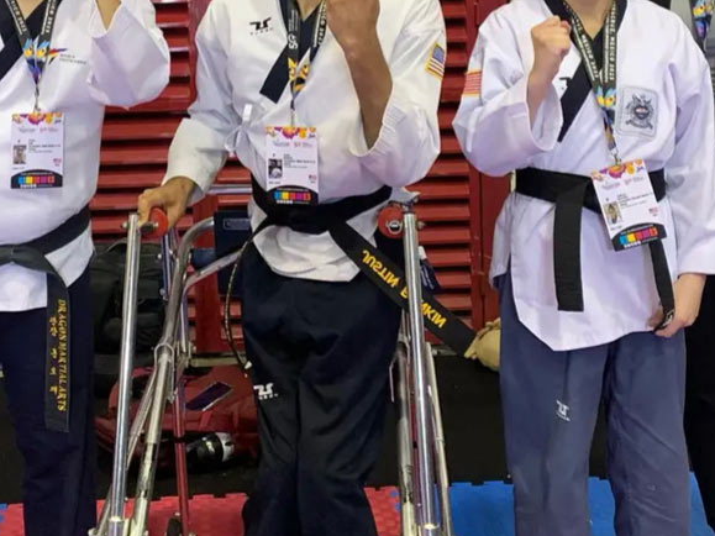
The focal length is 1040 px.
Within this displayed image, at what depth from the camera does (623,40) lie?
2418 millimetres

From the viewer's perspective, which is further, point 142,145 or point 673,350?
point 142,145

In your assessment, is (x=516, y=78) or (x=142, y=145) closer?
(x=516, y=78)

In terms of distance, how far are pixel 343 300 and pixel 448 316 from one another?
0.25 m

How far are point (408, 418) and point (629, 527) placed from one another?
0.62 meters

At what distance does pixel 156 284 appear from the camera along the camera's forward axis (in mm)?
4345

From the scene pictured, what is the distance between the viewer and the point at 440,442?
93.7 inches

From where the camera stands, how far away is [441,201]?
4.86 m

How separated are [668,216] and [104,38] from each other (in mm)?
1366

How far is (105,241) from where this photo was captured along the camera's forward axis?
4.74m

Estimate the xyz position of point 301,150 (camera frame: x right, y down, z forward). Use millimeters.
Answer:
(-126, -267, 2326)

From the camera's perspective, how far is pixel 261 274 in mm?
2507

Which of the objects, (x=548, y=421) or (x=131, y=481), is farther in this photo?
(x=131, y=481)

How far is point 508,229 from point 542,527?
72 cm

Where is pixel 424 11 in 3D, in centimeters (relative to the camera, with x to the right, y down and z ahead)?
(16, -60, 240)

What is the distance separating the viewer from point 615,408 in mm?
2592

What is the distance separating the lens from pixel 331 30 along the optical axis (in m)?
2.14

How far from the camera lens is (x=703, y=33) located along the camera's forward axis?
2.57m

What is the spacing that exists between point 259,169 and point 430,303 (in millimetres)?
506

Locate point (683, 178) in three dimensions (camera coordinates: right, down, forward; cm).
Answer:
(76, -21, 249)

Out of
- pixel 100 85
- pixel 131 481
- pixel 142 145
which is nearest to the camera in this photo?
pixel 100 85

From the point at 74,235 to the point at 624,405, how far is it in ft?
4.56

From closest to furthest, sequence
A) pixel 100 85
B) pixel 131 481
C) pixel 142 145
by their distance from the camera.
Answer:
pixel 100 85 < pixel 131 481 < pixel 142 145
